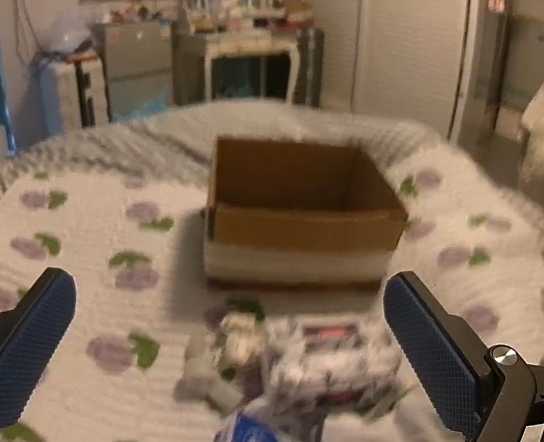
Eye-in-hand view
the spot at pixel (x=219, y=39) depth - 202.1 centimetres
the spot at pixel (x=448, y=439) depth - 23.9 centimetres
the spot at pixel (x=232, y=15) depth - 219.8 centimetres
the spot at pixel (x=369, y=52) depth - 245.3 centimetres
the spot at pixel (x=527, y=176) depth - 140.5 centimetres
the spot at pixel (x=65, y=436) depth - 22.1 centimetres
